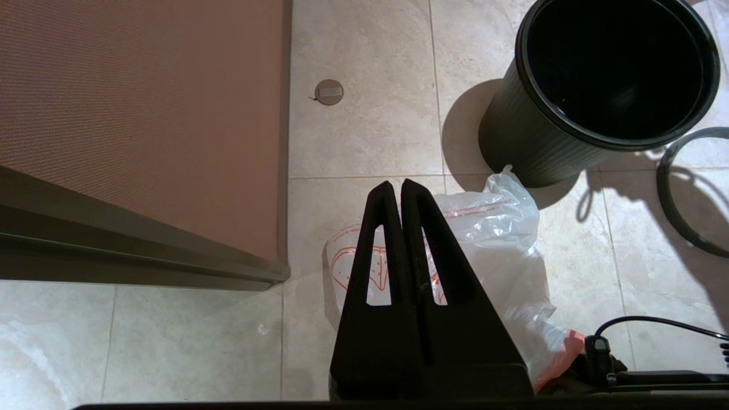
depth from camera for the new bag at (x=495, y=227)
57.5 cm
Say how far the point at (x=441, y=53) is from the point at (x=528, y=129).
34.5 cm
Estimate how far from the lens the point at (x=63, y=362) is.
60.6 cm
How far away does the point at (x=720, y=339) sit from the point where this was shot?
63.6 cm
